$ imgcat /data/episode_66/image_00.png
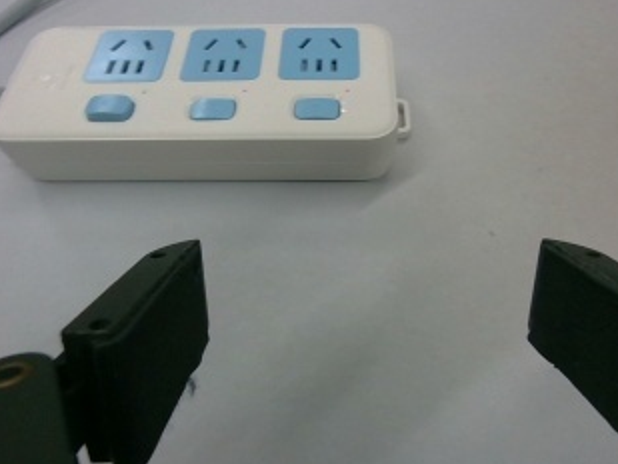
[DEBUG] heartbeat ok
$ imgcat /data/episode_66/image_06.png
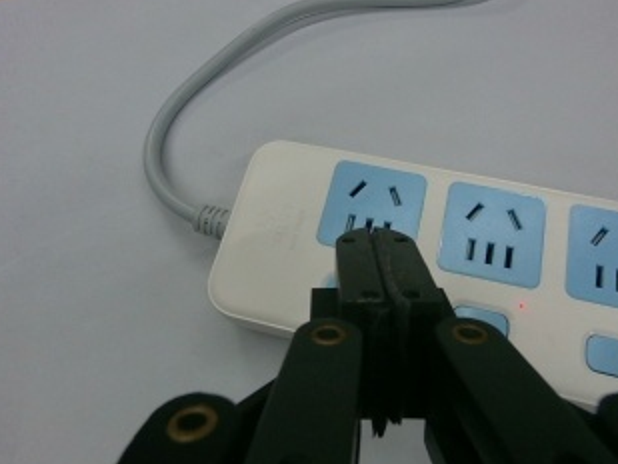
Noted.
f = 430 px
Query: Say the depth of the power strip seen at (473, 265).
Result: Around 0.142m
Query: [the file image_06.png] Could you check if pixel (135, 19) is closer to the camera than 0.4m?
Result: Yep
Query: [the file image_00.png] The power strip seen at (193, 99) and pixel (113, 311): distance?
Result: Around 0.129m
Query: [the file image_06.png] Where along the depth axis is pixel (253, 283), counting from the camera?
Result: Around 0.149m
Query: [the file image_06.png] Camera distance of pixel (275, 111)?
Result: Around 0.210m
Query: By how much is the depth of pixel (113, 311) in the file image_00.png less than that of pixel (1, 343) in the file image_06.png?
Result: 0.110m
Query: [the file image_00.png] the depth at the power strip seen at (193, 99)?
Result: Around 0.180m
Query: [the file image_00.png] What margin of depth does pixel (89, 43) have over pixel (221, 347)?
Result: Around 0.043m
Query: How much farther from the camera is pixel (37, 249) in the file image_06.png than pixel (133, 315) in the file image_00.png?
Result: 0.124m
